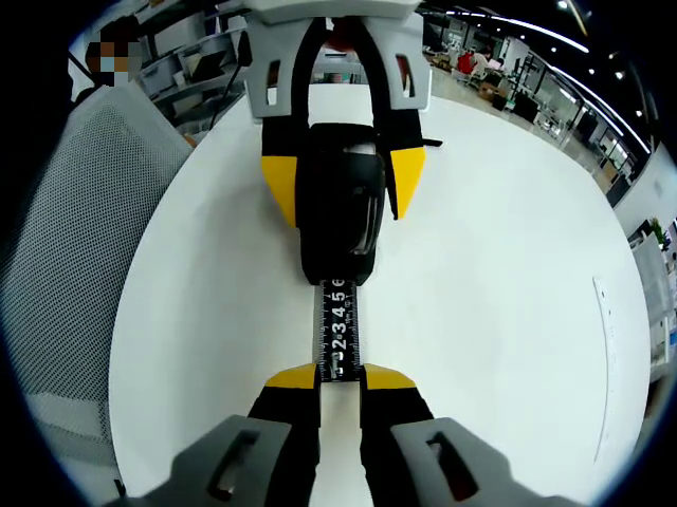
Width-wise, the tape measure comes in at 0.022 m.
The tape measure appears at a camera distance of 0.124 m.
